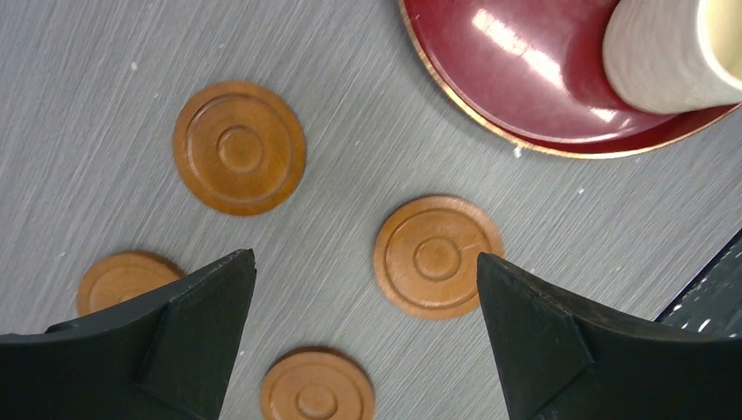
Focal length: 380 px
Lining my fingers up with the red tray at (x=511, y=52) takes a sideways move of 11.1 cm right.
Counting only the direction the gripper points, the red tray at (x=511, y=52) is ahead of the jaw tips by 19.8 cm.
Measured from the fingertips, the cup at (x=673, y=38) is 22.7 cm away.
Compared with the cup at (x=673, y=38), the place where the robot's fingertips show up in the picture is lower.
